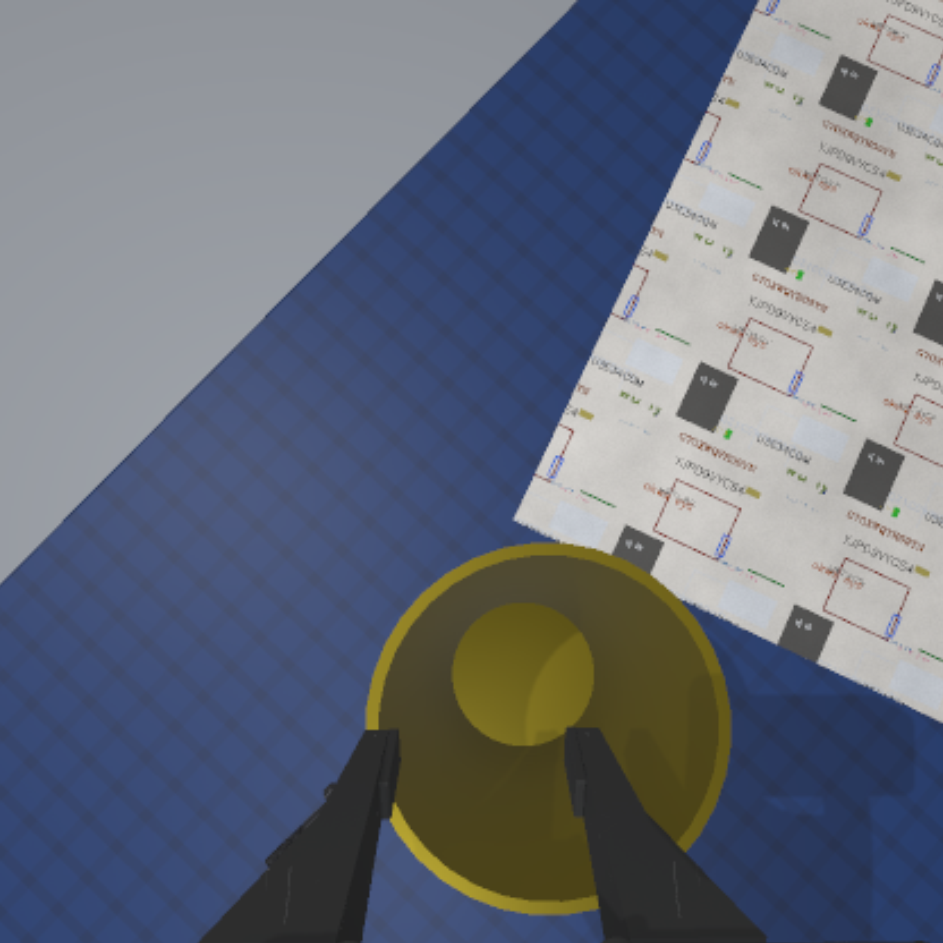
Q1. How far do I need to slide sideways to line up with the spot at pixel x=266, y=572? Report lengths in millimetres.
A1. Left: 84 millimetres

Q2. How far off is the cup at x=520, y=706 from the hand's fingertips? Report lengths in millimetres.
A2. Approx. 105 millimetres

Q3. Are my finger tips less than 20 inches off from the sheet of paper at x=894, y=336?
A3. Yep

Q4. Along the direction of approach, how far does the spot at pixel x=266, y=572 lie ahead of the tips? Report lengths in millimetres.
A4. Approx. 115 millimetres

